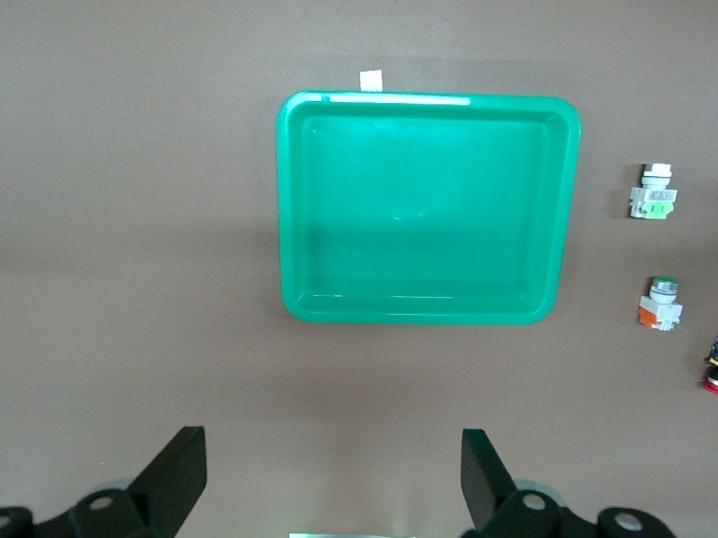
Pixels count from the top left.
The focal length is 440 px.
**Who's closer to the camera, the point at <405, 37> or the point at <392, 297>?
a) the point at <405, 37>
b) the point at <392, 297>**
a

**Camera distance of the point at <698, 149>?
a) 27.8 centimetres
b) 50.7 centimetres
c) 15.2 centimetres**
b

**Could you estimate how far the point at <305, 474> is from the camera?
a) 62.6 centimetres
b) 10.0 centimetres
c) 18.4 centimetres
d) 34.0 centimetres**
a

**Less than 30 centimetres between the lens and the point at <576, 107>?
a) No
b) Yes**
a

